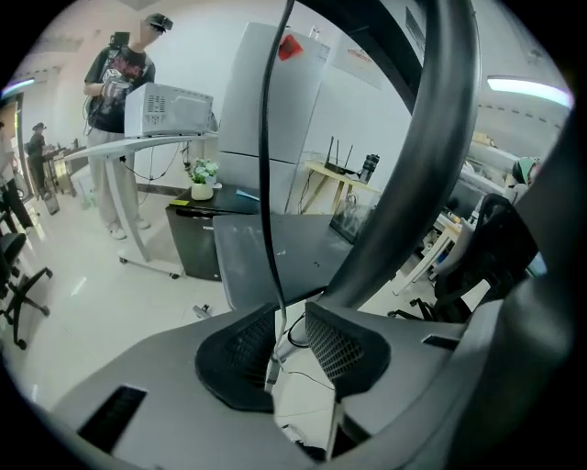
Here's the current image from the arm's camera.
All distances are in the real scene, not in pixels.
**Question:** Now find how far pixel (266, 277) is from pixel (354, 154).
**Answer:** 145.9 cm

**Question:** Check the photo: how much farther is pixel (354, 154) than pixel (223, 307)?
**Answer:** 51.2 cm

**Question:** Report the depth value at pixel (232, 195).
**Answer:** 72.5 cm

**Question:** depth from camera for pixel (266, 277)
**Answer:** 18.9 cm

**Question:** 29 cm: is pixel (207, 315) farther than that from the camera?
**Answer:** yes

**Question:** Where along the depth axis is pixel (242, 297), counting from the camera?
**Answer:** 15.4 cm

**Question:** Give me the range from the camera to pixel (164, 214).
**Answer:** 115.3 cm

